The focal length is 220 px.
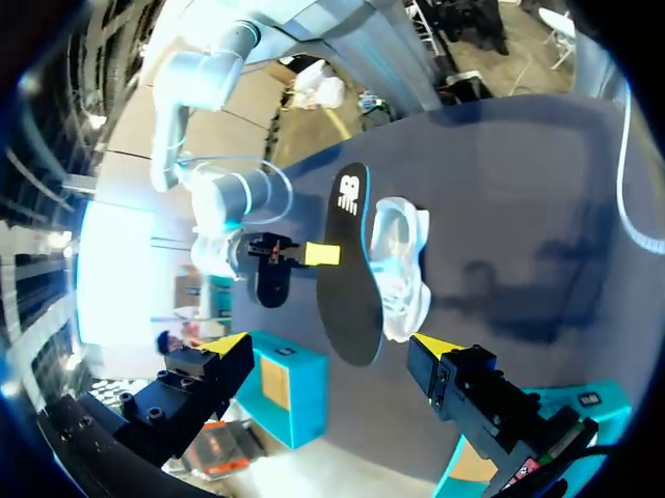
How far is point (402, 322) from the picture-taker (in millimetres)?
381

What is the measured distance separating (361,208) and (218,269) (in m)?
0.285

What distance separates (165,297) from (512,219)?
2.364 meters

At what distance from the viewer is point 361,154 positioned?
56.9 cm

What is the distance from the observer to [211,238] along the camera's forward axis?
1.286 feet

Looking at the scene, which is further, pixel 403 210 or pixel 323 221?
pixel 323 221

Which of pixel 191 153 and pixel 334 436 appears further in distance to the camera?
pixel 191 153

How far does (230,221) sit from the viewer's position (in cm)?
40.8

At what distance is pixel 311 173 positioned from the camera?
0.703 metres

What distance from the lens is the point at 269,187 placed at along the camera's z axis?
1.552 ft

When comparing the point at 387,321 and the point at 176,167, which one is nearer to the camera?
the point at 387,321

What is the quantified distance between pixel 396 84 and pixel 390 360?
0.886m

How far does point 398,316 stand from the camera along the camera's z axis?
1.249ft

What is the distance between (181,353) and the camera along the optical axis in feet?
0.221

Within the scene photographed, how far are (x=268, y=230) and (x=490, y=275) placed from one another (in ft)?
2.472

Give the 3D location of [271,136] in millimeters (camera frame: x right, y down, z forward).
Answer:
(-746, -1489, 2421)

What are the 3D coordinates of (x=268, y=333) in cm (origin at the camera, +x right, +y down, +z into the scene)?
(-23.7, 30.3, 77.6)
